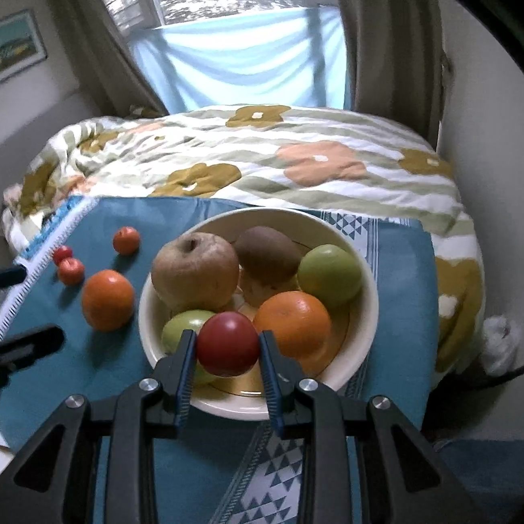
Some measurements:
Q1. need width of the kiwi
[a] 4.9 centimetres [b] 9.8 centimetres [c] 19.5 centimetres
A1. a

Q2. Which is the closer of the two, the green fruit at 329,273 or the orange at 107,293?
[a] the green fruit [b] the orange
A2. a

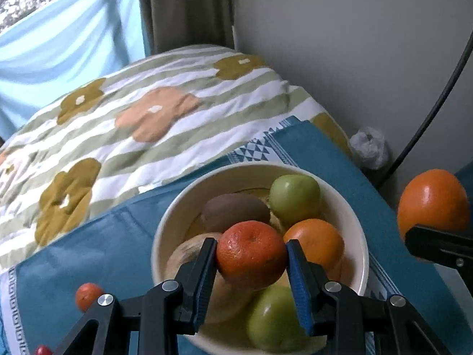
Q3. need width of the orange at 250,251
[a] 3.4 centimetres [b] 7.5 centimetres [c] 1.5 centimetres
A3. a

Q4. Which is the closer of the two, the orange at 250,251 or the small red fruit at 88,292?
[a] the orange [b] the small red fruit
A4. a

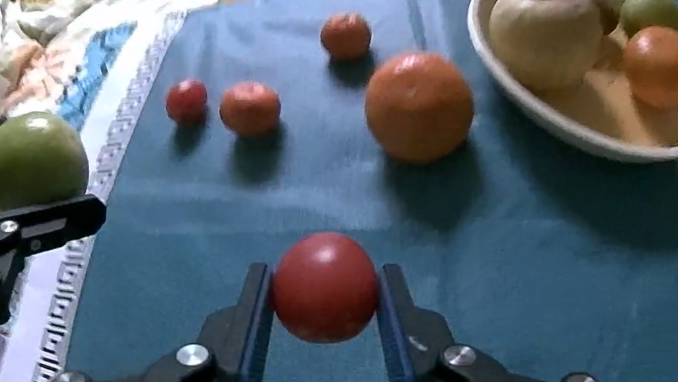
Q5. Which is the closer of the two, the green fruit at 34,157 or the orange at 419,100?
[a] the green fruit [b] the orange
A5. a

